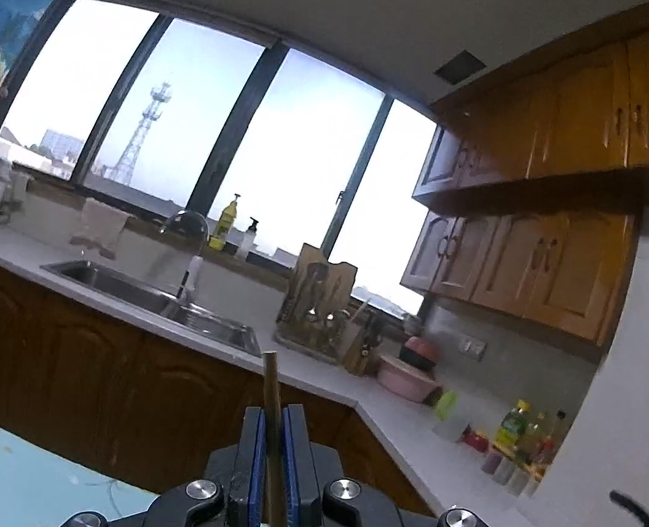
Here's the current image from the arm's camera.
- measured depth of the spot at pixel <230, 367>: 1.10 m.
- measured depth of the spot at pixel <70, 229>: 1.43 m.
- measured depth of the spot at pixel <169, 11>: 1.63 m.
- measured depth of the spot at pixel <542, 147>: 1.08 m.
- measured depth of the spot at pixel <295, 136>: 1.89 m.
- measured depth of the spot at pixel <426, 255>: 1.78 m.
